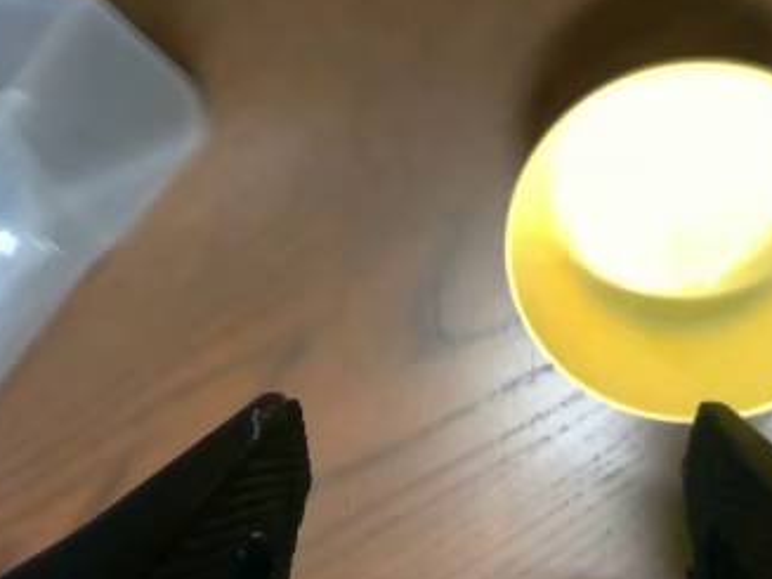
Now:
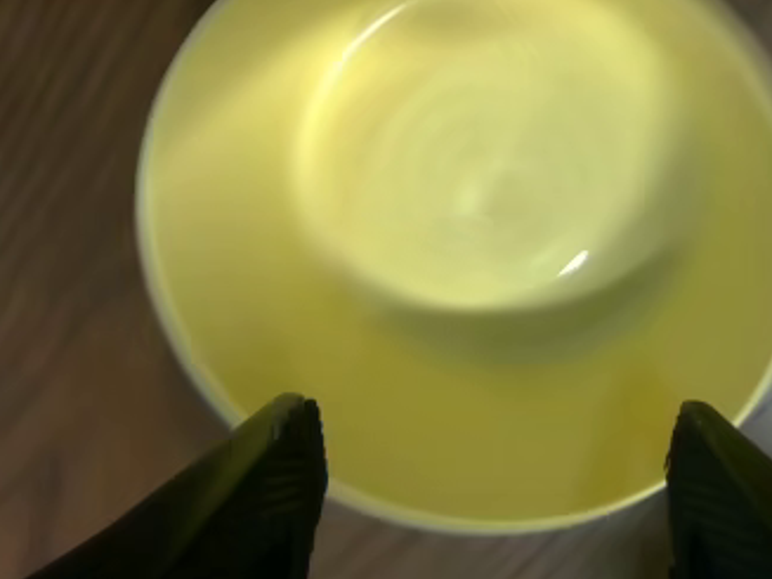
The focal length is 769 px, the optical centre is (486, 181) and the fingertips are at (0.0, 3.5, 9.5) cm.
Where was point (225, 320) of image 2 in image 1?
[518, 260]
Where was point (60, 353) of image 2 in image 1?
[338, 265]
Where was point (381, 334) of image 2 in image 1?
[581, 295]
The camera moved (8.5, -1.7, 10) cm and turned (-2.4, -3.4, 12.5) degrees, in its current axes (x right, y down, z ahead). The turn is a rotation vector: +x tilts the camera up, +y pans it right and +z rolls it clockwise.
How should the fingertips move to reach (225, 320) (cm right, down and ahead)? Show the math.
Match in image 1: (518, 260)
Lens distortion: small
With the camera's turn undone = (518, 260) rotated by (2.4, 3.4, -12.5) degrees = (576, 214)
Parallax in x = 576 - 225 = 351 px
Pixels from centre = 576 - 486 = 90 px
Depth = (focal length * move right - pixels from centre * move ahead) / parallax = (769 * 8.5 - 90 * 10) / 351 = (6536.5 - 900) / 351 = 5636.5 / 351 = 16.1 cm
Right of the camera = (x - centre x) * depth / focal length = (225 - 486) * 16.1 / 769 = -5.5 cm
Down from the camera = (y - centre y) * depth / focal length = (320 - 181) * 16.1 / 769 = 2.9 cm
Offset = (right, down, depth) - fingertips = (-5.5, 2.9, 16.1) - (0.0, 3.5, 9.5) = (-5.5, -0.6, 6.6) cm
Between the fingers? no
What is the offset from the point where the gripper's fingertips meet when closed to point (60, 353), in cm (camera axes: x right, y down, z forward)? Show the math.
Match in image 1: (338, 265)
Lens distortion: small
With the camera's turn undone = (338, 265) rotated by (2.4, 3.4, -12.5) degrees = (403, 257)
Parallax in x = 403 - 60 = 343 px
Pixels from centre = 403 - 486 = -83 px
Depth = (focal length * move right - pixels from centre * move ahead) / parallax = (769 * 8.5 - (-83) * 10) / 343 = (6536.5 - (-830)) / 343 = 7366.5 / 343 = 21.5 cm
Right of the camera = (x - centre x) * depth / focal length = (60 - 486) * 21.5 / 769 = -11.9 cm
Down from the camera = (y - centre y) * depth / focal length = (353 - 181) * 21.5 / 769 = 4.8 cm
Offset = (right, down, depth) - fingertips = (-11.9, 4.8, 21.5) - (0.0, 3.5, 9.5) = (-11.9, 1.3, 12.0) cm
Between the fingers? no
